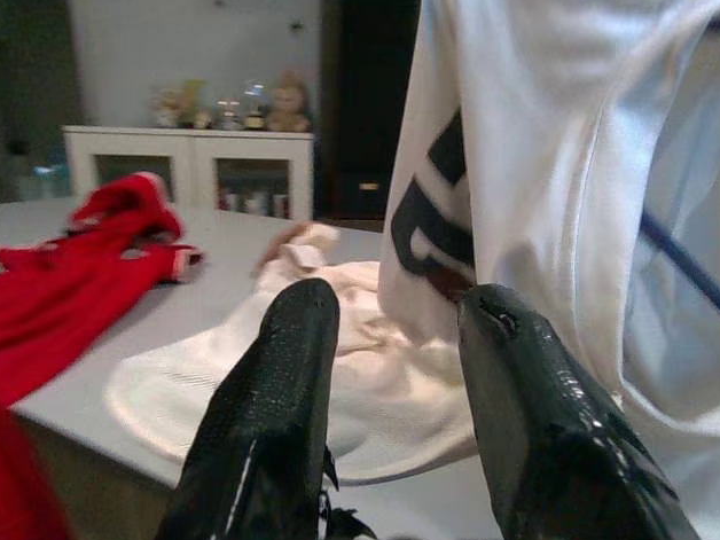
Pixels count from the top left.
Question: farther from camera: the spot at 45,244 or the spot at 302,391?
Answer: spot at 45,244

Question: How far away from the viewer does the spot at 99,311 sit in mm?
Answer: 482

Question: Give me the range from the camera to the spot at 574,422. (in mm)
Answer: 60

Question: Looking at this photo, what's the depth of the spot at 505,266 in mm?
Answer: 195

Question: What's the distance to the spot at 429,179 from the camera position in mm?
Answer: 272

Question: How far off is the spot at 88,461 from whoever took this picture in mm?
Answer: 323

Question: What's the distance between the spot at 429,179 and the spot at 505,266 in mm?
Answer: 94

